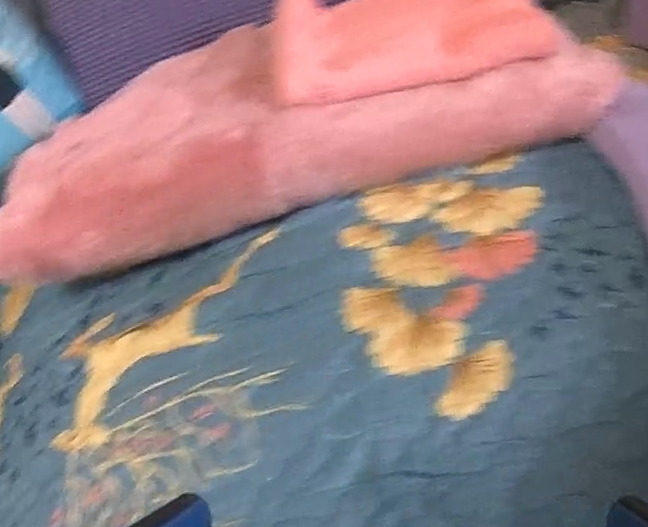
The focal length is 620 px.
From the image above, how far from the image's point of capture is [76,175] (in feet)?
1.235

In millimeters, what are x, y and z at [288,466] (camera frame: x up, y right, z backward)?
(-92, -18, -267)

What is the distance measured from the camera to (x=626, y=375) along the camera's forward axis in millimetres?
249

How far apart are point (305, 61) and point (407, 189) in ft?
0.354

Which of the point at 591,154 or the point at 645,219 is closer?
the point at 645,219

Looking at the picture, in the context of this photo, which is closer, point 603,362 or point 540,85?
point 603,362

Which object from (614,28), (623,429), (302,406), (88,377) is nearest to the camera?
(623,429)

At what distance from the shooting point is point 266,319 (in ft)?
1.090

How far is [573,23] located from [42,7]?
545 millimetres

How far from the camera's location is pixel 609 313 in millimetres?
274

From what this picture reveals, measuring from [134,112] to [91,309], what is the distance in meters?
0.148

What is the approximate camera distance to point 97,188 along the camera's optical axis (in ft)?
1.204

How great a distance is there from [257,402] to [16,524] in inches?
6.46

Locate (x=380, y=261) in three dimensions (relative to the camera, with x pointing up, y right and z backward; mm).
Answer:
(1, 31, -338)

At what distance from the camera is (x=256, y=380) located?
0.306 meters

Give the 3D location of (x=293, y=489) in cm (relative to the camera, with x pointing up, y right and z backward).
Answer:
(-9.9, -1.5, -25.7)

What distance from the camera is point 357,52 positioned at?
15.13 inches

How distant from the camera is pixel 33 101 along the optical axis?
1.770 feet

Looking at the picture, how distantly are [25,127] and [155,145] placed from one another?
0.784ft

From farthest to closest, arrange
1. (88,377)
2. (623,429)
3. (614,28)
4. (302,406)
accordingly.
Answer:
1. (614,28)
2. (88,377)
3. (302,406)
4. (623,429)

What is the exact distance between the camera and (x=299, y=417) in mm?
283

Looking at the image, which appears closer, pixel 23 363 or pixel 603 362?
pixel 603 362

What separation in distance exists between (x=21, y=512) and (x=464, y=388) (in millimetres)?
257
